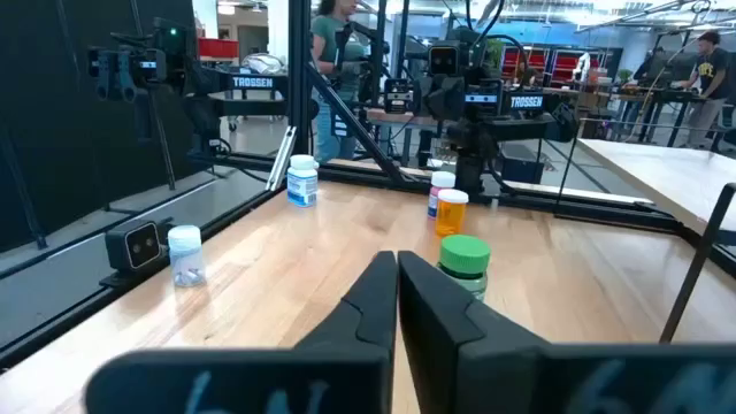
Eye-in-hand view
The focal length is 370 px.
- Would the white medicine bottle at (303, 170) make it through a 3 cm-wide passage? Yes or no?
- No.
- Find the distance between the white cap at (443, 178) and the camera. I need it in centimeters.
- Around 61.7 cm.
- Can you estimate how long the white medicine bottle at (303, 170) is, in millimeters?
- It comes to about 90 mm.
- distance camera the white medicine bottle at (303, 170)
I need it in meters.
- About 0.643 m from the camera.
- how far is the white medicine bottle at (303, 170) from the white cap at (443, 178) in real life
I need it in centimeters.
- Looks like 24.0 cm.
